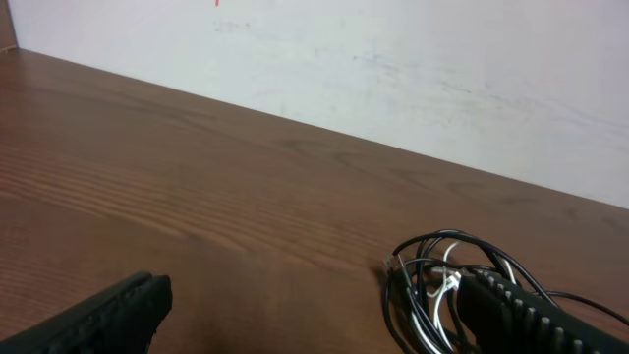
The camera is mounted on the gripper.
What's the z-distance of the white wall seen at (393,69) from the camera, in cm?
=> roughly 56.1 cm
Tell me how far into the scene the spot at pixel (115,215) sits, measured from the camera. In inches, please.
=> roughly 12.5 in
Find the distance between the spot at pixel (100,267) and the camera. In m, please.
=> roughly 0.265 m
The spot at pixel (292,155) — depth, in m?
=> roughly 0.503 m
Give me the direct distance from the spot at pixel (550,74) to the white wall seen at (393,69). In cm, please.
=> roughly 27.0 cm
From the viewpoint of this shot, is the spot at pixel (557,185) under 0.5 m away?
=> no
